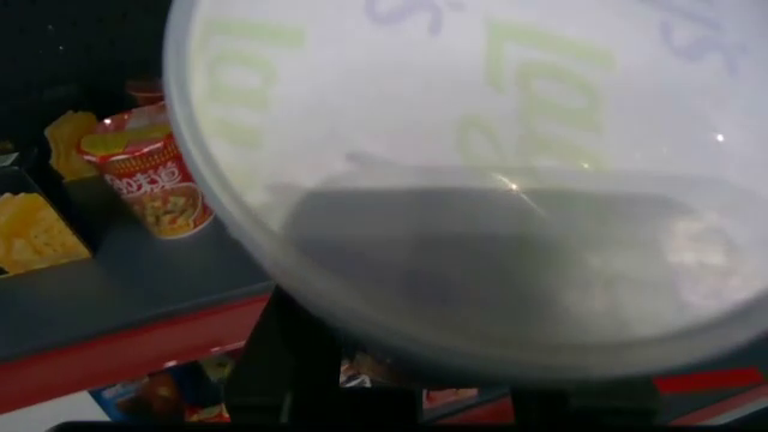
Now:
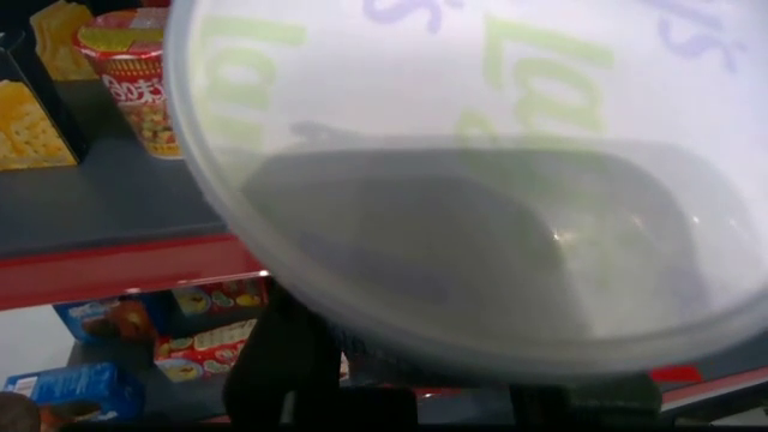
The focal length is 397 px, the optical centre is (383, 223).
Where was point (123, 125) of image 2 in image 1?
[128, 215]
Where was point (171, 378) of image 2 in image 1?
out of view
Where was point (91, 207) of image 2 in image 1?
[106, 295]
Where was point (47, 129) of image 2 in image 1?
[62, 229]
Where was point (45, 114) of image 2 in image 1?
[58, 216]
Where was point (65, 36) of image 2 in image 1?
[74, 142]
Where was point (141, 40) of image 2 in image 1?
[135, 139]
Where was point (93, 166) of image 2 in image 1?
[106, 256]
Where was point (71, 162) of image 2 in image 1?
[86, 255]
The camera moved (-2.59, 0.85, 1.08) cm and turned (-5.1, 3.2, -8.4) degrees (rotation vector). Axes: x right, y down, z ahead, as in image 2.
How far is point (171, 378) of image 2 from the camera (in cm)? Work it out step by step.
Match in image 1: out of view, so can't triangulate
Estimated depth ≈ 58.4 cm
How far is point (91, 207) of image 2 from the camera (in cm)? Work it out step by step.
Match in image 1: (106, 295)
Lens distortion: small
Corrected for the turn = (106, 295) rotated by (5.1, -3.2, 8.4) degrees = (69, 217)
Parallax in x = 69 - 91 = -22 px
Pixels from centre = 69 - 383 = -314 px
Depth = (focal length × move right - pixels from centre × move ahead) / parallax = (397 × (-2.59) - (-314) × 1.08) / (-22) = (-1028.23 - (-339.12)) / (-22) = -689.11 / (-22) = 31.3 cm
